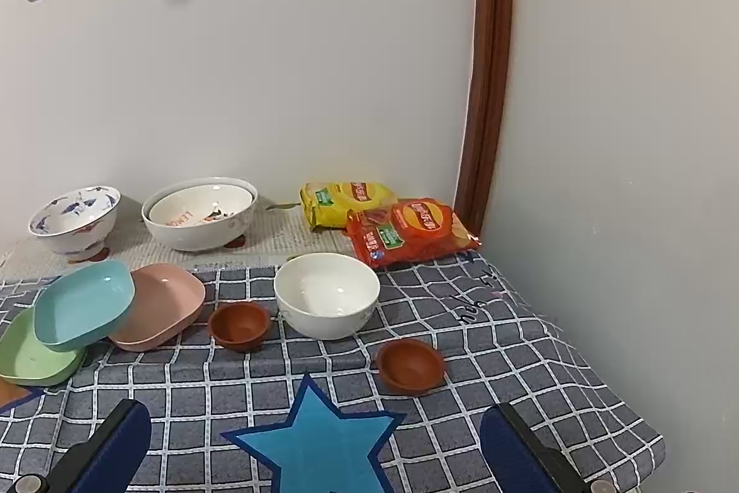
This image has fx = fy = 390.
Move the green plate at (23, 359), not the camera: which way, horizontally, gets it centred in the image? right
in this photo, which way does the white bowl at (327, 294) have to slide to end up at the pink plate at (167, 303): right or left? left
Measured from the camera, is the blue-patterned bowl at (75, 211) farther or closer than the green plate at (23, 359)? farther
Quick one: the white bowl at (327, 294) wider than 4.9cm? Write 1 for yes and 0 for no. 1
